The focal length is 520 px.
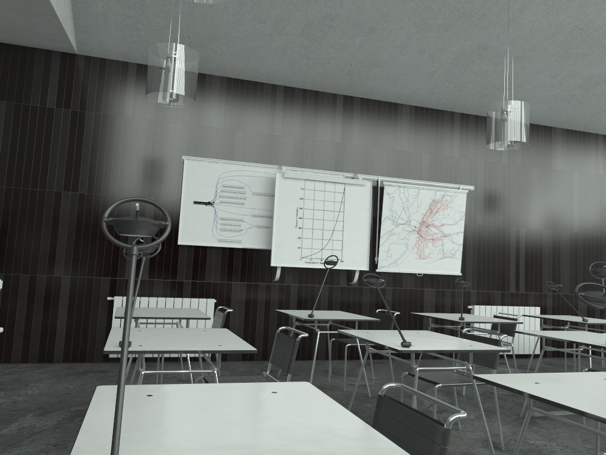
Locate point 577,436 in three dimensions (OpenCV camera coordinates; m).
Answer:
(1.88, 1.43, 3.59)

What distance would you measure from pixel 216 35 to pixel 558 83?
13.9ft

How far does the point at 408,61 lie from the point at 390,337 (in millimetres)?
3848

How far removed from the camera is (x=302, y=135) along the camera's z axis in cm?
635

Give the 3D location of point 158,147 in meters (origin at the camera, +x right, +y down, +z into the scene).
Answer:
(-1.60, -0.88, 5.81)

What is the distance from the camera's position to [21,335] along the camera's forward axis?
17.2 feet

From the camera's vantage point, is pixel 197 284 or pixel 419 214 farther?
pixel 419 214

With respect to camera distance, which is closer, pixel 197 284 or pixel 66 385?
pixel 66 385

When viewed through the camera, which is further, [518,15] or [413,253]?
[413,253]

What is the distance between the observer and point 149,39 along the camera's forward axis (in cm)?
553

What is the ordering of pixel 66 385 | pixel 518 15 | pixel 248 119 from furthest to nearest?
pixel 248 119
pixel 518 15
pixel 66 385

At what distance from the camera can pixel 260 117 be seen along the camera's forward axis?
621cm

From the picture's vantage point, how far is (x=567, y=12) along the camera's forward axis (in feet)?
17.8

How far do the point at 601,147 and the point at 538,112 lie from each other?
1.40m

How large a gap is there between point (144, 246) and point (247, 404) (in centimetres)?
62

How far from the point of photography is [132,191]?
5674mm

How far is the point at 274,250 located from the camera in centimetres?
587

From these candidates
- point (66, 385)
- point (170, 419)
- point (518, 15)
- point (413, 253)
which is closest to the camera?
point (170, 419)

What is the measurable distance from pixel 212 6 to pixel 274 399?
4538 mm

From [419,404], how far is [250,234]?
2.68 m

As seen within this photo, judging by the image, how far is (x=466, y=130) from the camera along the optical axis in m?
7.07

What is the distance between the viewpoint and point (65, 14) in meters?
4.74

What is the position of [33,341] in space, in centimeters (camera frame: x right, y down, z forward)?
(-271, 115, 528)
